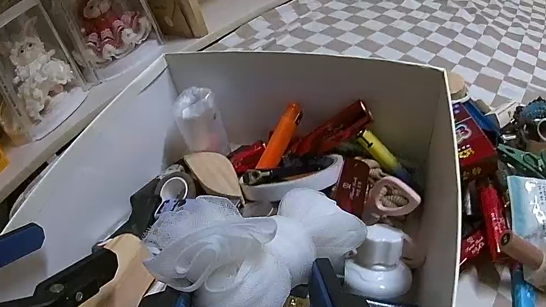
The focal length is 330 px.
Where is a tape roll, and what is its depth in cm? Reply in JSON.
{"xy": [321, 180], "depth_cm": 24.2}
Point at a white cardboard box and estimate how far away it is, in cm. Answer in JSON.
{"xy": [79, 202], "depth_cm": 24.2}
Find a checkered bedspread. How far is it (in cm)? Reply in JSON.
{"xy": [519, 44], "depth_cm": 42.8}
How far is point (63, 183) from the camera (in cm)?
22.4
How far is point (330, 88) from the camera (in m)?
0.27
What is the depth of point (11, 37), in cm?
39.3
